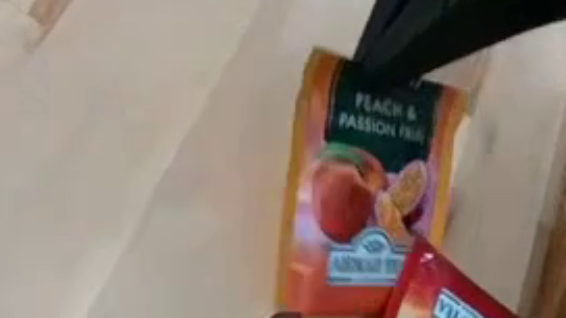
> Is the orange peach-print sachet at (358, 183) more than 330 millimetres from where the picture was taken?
no
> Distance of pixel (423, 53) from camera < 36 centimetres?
yes
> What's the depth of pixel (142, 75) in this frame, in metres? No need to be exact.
about 0.20 metres
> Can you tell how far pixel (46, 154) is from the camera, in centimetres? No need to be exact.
about 18 centimetres
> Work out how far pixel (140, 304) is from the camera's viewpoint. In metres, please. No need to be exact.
about 0.18 metres
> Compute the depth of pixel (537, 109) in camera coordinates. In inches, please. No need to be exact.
about 11 inches
